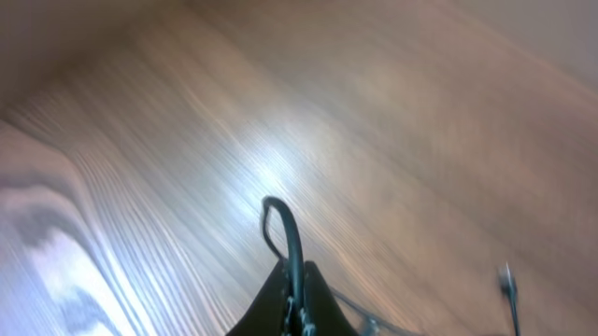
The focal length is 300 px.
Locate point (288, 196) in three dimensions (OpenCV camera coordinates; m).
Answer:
(-0.014, 0.034, 0.372)

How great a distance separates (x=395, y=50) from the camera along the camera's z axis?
0.44 m

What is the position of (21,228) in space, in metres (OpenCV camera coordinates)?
(-0.357, 0.076, 0.386)

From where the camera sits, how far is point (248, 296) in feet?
1.09

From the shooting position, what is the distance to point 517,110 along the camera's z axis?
39.0 centimetres

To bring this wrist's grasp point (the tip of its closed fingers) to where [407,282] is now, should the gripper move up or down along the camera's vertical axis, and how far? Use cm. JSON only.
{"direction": "down", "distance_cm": 8.9}

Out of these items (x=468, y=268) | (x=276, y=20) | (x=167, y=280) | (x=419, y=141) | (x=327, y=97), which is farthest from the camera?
(x=276, y=20)

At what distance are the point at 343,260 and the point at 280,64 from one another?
0.949 feet

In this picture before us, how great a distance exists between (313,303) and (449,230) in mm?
326

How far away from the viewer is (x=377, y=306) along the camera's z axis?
1.049ft

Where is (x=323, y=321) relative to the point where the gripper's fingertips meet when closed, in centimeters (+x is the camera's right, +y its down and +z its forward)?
(0.6, -0.4, -3.6)

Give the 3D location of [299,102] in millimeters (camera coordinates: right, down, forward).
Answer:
(0, -93, 421)

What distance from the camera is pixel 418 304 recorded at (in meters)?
0.32

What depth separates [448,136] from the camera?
385 mm

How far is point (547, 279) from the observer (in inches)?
12.44

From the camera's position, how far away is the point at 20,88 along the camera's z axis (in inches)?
18.11

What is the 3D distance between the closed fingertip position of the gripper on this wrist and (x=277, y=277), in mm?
18

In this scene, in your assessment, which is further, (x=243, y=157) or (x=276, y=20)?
(x=276, y=20)

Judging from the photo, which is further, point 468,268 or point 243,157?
point 243,157

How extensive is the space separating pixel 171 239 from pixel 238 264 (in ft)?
0.29

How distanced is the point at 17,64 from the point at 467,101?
2.113 ft

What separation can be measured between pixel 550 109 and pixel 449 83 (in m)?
0.13

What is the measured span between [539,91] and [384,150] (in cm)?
22.6

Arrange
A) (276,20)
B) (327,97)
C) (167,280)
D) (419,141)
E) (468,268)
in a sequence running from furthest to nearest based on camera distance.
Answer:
1. (276,20)
2. (327,97)
3. (419,141)
4. (167,280)
5. (468,268)

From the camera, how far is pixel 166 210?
379mm

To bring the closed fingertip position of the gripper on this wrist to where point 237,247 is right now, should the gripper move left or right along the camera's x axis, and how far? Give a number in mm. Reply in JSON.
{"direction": "left", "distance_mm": 71}
